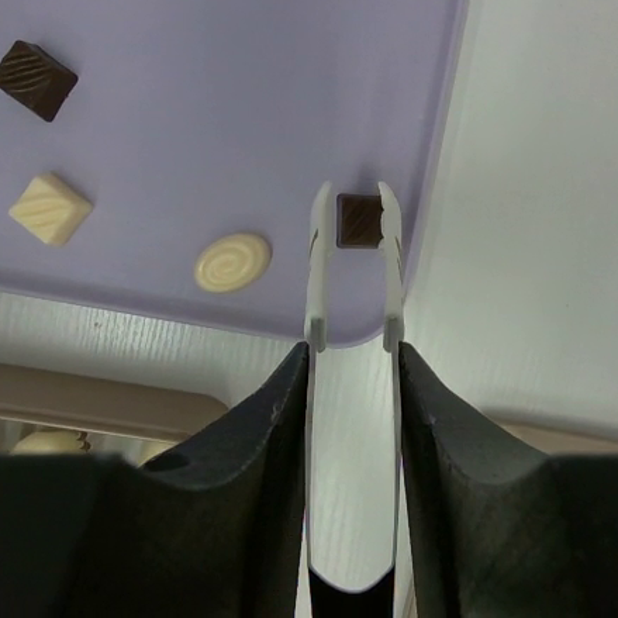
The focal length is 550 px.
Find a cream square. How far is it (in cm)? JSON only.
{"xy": [51, 209], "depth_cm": 25.5}
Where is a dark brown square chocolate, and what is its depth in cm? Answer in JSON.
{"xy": [361, 220], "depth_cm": 26.9}
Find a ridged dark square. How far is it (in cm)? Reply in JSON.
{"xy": [34, 80], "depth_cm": 25.0}
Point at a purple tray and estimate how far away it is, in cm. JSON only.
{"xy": [235, 26], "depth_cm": 26.6}
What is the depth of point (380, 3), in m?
0.270
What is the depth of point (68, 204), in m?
0.255
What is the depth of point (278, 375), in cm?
12.1
